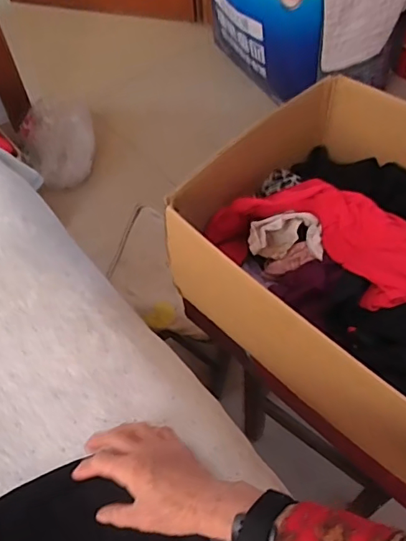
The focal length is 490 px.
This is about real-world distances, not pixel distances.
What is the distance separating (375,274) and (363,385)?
0.450 feet

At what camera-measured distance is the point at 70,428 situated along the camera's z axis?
0.520 meters

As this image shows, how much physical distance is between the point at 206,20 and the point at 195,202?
60.53 inches

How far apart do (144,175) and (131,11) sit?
720mm

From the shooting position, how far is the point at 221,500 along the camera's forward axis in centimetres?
36.5

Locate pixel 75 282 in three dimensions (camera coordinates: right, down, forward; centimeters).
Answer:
(-16.5, 2.4, 65.0)

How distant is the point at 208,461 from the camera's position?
493mm

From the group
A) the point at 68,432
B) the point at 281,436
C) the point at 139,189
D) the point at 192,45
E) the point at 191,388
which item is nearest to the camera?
the point at 68,432

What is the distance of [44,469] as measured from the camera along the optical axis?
0.496 meters

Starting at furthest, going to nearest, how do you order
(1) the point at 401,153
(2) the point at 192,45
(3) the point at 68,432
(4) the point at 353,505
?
(2) the point at 192,45
(4) the point at 353,505
(1) the point at 401,153
(3) the point at 68,432

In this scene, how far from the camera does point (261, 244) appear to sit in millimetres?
636

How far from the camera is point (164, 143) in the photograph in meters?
1.685

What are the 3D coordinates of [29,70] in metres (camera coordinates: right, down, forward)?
(-0.555, -0.603, 1.782)

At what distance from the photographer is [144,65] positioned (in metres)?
1.850

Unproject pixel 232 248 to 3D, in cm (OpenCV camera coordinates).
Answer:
(4.0, -2.0, 67.7)

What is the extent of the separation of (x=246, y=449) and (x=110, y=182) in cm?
118.6

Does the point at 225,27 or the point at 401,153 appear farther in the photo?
the point at 225,27

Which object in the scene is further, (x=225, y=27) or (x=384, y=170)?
(x=225, y=27)

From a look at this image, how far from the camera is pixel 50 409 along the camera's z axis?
0.535 m

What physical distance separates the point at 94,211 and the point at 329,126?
871 millimetres

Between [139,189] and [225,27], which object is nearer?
[139,189]

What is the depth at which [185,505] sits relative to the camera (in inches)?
14.58

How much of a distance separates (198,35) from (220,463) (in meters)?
1.732
